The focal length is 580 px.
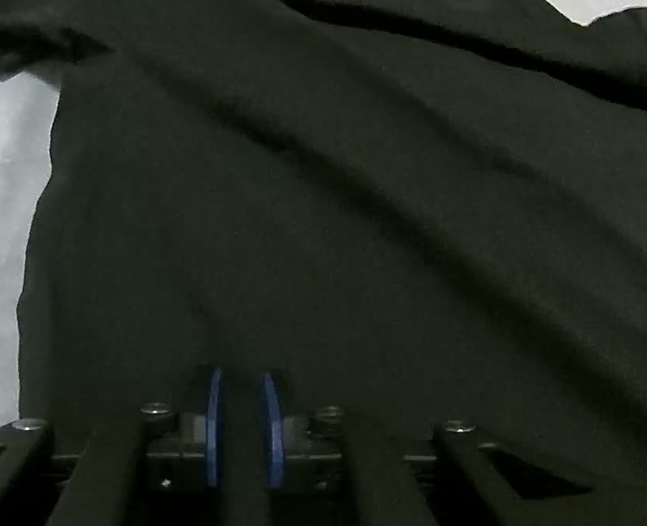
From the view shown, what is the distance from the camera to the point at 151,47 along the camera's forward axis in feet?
0.791

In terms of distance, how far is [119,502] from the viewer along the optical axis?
71mm

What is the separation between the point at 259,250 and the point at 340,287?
0.031m

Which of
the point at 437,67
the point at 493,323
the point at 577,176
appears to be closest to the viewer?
the point at 493,323

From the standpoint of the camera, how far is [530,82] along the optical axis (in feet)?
1.078

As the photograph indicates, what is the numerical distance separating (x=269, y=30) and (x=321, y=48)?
2.8 centimetres

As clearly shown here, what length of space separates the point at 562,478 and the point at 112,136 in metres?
0.195

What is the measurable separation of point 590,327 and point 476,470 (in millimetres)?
148

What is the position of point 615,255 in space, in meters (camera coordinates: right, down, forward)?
(0.135, -0.002, 0.243)

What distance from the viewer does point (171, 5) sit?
0.264m

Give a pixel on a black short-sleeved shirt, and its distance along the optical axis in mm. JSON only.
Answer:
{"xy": [314, 142], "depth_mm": 231}

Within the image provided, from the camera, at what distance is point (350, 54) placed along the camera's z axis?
28.2 cm

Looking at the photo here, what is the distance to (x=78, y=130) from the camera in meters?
0.211

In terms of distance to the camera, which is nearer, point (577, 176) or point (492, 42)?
point (577, 176)

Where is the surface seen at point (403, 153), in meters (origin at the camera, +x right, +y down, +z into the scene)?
(0.035, -0.047, 0.247)

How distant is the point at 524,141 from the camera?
11.04 inches

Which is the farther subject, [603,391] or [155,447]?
[603,391]

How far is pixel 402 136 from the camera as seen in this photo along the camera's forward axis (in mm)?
255
